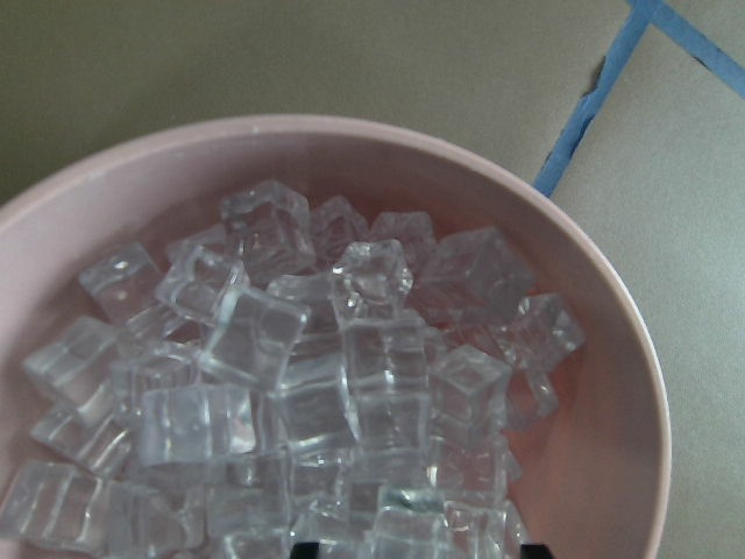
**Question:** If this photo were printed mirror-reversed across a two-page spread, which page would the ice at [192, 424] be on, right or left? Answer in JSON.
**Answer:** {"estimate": "right"}

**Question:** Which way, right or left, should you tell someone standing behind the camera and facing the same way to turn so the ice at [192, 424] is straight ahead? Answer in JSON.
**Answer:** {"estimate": "left"}

